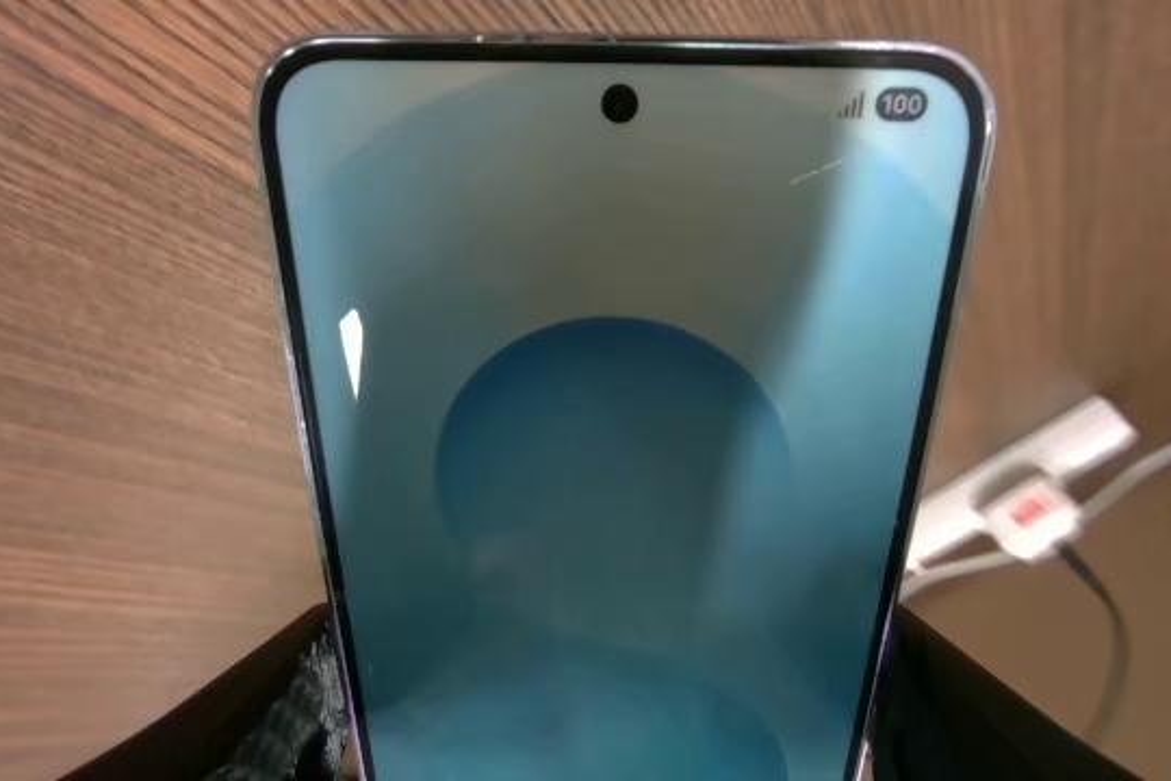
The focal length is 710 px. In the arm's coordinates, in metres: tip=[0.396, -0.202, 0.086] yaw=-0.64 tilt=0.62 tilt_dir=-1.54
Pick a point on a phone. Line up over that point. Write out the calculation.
Phone: at (623, 235)
Where the gripper would land: (610, 641)
Gap right in the image ≈ 0.011 m
Gap up in the image ≈ 0.049 m
Image right, in the arm's axes = (cos(yaw), sin(yaw)) = (cos(-0.64), sin(-0.64)) = (0.802, -0.597)
Image up, in the arm's axes = (-sin(yaw), cos(yaw)) = (0.597, 0.802)
Move = gap right * image right + gap up * image up = 0.011 * (0.802, -0.597) + 0.049 * (0.597, 0.802) = (0.038, 0.033) m
Goal = tip + move = (0.396, -0.202) + (0.038, 0.033) = (0.434, -0.169) m
Length of the move = sqrt(0.038^2 + 0.033^2) = 0.050 m
Already lined up (within 0.02 m)? 0.050 >= 0.02, so no
